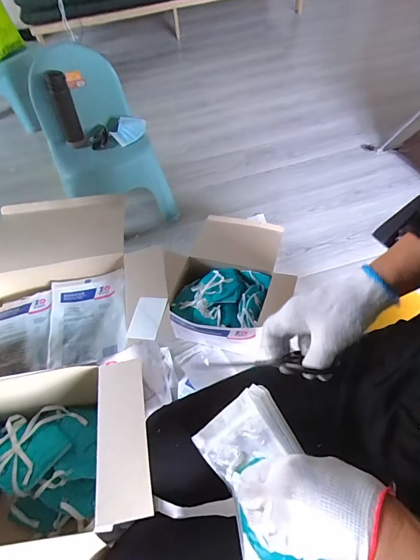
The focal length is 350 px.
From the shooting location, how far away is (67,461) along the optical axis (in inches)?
21.62

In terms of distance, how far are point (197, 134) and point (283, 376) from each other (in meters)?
1.724

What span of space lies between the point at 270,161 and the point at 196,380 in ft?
3.739

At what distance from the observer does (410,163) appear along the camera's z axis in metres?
1.558

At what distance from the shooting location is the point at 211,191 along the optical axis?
62.52 inches

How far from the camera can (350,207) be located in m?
1.464

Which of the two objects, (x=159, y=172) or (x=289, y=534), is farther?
(x=159, y=172)

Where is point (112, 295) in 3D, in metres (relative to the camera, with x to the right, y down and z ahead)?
(-0.175, 0.028, 0.624)

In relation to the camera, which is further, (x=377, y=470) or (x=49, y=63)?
(x=49, y=63)

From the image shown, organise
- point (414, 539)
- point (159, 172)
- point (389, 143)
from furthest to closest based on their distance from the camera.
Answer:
1. point (389, 143)
2. point (159, 172)
3. point (414, 539)

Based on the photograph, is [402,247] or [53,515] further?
[53,515]

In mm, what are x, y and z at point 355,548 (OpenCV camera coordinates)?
(111, 206, 264)

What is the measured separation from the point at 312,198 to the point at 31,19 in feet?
6.908

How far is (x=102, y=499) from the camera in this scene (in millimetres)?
390

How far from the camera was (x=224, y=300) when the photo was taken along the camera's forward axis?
38.90 inches

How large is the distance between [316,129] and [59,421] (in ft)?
5.989

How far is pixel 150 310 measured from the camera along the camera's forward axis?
1.751 feet

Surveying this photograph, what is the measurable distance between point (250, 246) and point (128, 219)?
1.665 ft

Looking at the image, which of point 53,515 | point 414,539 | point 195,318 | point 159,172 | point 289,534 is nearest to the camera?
point 414,539

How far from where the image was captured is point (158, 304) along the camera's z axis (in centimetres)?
53.4

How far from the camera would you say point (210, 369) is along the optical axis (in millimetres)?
1013

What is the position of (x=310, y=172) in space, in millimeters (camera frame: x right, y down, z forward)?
(473, -504, 1620)

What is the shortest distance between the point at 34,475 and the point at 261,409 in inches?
15.73
